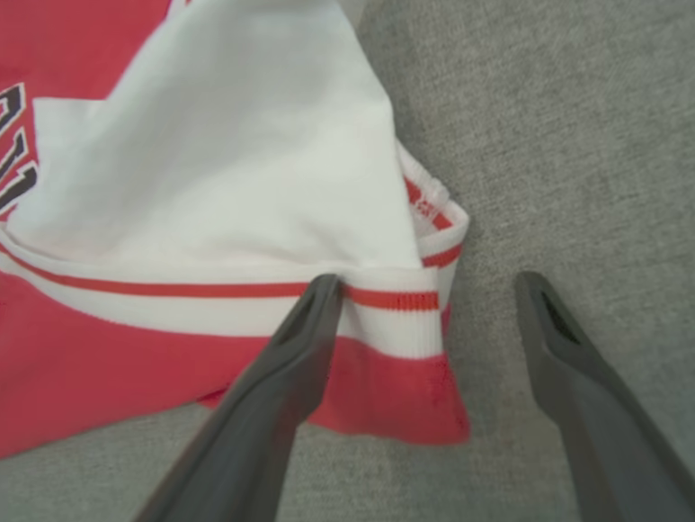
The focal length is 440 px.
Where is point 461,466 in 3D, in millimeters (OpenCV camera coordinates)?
(26, 47, 100)

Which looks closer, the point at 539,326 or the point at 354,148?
the point at 539,326

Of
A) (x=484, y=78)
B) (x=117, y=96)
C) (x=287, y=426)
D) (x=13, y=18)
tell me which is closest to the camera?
(x=287, y=426)

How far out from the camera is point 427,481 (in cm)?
10.4

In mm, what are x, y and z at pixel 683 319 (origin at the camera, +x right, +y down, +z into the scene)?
(64, 11, 76)

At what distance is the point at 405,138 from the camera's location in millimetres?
108

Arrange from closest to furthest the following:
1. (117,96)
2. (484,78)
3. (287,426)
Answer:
(287,426) → (484,78) → (117,96)

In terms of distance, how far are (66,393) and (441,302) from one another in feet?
0.459

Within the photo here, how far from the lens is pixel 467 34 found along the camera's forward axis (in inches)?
3.98

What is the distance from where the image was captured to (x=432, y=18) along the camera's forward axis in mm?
106

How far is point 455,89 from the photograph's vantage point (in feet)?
0.333

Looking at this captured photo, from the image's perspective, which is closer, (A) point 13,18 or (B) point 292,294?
(B) point 292,294

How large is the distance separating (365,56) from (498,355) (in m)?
0.082

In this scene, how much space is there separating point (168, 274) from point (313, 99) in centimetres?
6.6

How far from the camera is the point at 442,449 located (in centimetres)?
10.2

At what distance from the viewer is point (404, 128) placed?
10.8cm

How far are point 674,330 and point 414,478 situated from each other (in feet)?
0.219

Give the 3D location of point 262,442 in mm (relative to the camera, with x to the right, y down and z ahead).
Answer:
(-12, 27, 70)

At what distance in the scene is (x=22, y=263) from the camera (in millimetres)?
168

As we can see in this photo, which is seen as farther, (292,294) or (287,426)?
(292,294)

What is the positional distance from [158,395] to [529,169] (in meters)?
0.126

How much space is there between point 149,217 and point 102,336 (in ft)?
0.149

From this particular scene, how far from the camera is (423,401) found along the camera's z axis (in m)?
0.100
